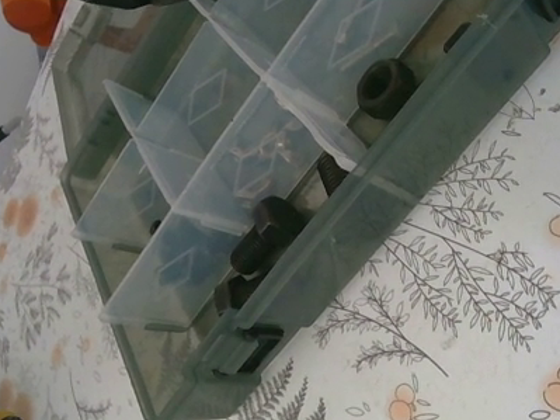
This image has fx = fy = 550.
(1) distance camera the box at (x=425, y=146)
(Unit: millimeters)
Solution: 203 mm
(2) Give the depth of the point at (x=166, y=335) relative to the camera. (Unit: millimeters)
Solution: 295 mm
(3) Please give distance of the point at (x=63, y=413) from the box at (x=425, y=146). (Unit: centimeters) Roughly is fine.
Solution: 33 cm
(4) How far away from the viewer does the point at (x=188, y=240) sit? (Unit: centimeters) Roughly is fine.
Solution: 27 cm
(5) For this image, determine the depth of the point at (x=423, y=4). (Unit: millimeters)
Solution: 243 mm
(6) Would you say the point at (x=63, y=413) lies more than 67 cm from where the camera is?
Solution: no
